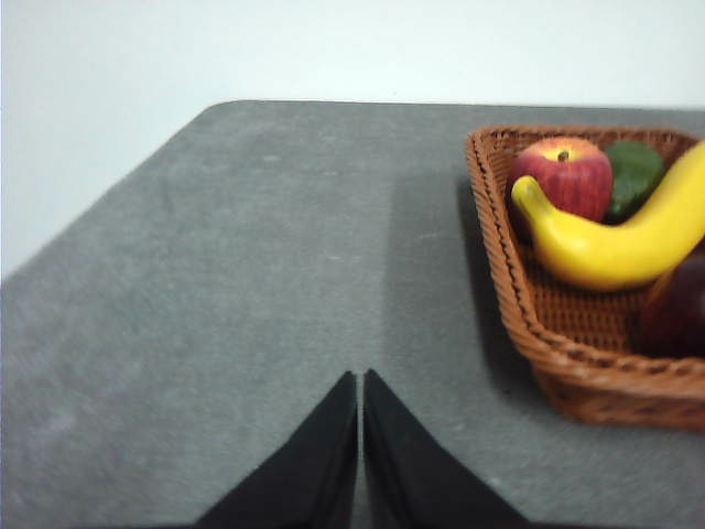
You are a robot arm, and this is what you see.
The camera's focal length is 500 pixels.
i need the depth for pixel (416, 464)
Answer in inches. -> Depth: 3.1 in.
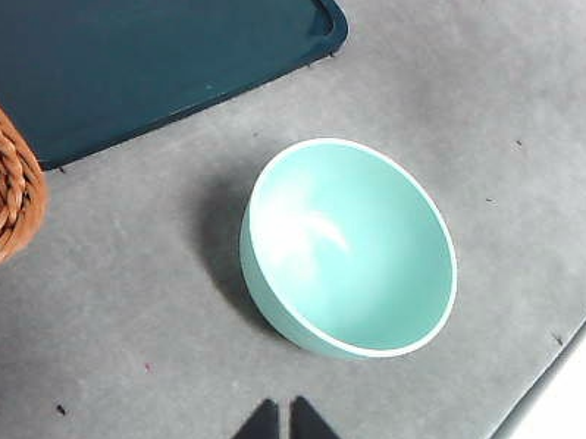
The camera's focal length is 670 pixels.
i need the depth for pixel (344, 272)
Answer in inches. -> Depth: 15.5 in.
